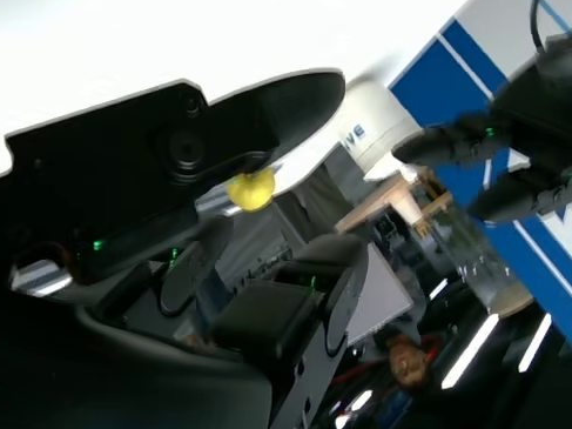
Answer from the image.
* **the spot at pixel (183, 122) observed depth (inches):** 3.4
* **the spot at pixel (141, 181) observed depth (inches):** 3.1
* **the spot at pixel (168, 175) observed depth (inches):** 3.2
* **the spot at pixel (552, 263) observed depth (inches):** 41.6
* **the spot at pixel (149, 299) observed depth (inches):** 4.7
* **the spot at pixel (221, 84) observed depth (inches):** 15.8
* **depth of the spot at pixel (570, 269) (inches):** 40.6
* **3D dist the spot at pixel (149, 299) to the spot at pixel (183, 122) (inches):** 2.2
